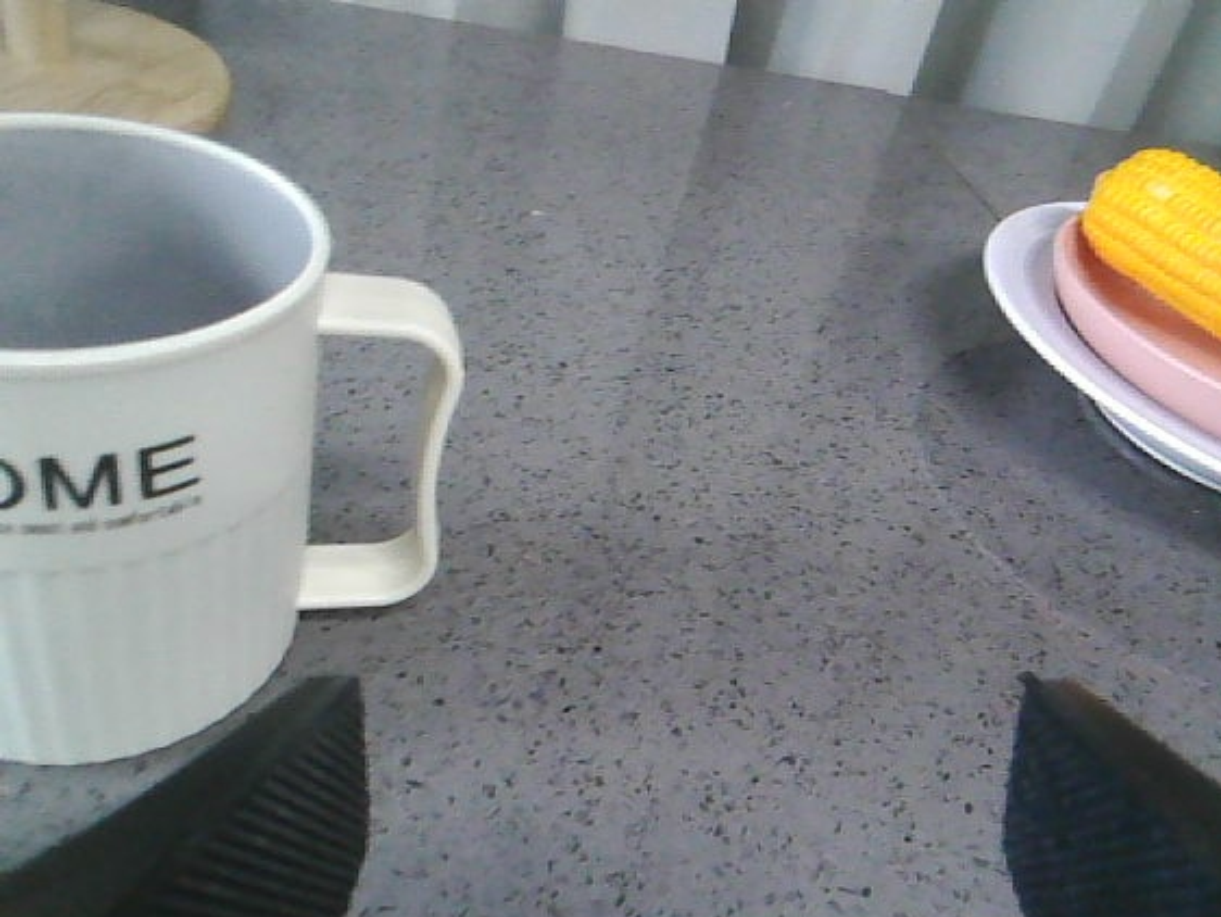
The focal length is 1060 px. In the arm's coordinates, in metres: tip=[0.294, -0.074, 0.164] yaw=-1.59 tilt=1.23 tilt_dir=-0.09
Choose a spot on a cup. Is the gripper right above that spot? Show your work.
Cup: at (170, 294)
Spot straight below the gripper: below the picture
Offset right in the picture ≈ -0.106 m
Offset up in the picture ≈ 0.133 m
Picture right, in the arm's axes = (cos(yaw), sin(yaw)) = (cos(-1.59), sin(-1.59)) = (-0.019, -1.000)
Picture up, in the arm's axes = (-sin(yaw), cos(yaw)) = (1.000, -0.019)
Move = offset right * picture right + offset up * picture up = -0.106 * (-0.019, -1.000) + 0.133 * (1.000, -0.019) = (0.135, 0.103) m
Target = tip + move = (0.294, -0.074) + (0.135, 0.103) = (0.429, 0.029) m
Distance to move = sqrt(0.135^2 + 0.103^2) = 0.170 m
Lined up (within 0.02 m)? 0.170 >= 0.02, so no
